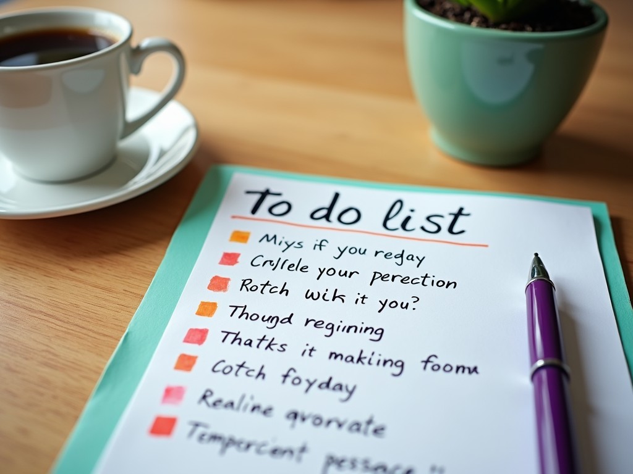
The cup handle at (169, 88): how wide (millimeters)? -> about 25 millimeters
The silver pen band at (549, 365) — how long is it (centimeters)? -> about 1.2 centimeters
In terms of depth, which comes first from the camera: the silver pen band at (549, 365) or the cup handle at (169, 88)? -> the silver pen band
